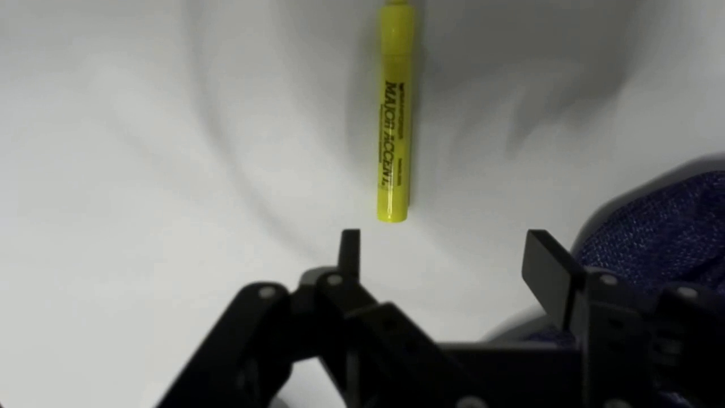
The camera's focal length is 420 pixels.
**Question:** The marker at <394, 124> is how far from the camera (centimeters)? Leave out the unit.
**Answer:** 22.1

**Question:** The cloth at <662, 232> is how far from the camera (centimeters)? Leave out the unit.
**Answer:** 24.9

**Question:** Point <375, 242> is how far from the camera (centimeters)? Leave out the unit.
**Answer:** 26.0

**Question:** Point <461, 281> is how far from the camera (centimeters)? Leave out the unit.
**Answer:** 27.2

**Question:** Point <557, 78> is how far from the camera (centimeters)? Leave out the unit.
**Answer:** 22.3

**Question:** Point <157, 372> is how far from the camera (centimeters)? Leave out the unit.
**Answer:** 30.1

